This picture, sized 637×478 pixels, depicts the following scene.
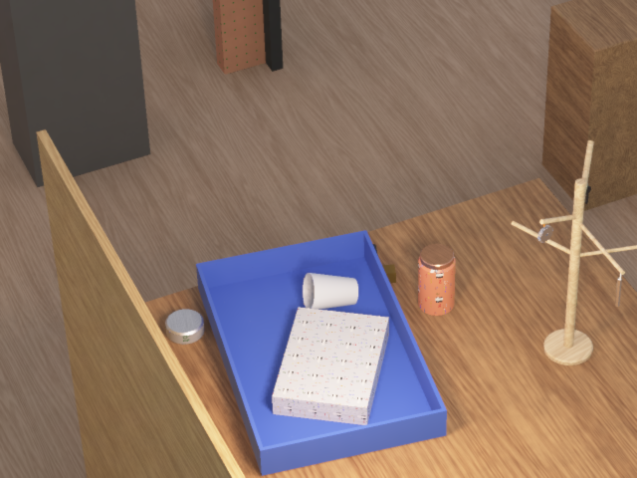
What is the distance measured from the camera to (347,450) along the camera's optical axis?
14.092ft

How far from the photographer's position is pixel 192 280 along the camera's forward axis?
19.251 feet

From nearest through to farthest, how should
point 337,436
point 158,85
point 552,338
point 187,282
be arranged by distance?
point 337,436
point 552,338
point 187,282
point 158,85

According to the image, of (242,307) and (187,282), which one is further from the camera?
(187,282)

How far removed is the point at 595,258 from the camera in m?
4.761

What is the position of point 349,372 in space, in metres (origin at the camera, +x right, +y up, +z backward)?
(0.067, -0.286, -4.413)

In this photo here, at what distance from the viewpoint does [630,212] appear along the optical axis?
6.041 meters

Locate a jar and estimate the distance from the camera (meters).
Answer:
[436,280], 4.552 meters

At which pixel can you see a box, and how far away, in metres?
[331,365], 4.430 metres

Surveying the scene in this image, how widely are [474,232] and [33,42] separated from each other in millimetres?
1653

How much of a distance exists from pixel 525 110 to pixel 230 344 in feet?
6.991

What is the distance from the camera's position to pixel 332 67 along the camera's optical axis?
6.620 m

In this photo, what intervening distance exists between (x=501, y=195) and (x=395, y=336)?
0.552 metres

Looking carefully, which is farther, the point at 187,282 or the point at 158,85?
the point at 158,85

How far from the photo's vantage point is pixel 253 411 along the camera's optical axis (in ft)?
14.469

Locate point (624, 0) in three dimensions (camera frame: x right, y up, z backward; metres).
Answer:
(0.865, 0.674, -5.845)

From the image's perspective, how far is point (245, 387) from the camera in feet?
14.649

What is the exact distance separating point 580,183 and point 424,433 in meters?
0.616

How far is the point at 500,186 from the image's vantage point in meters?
6.146
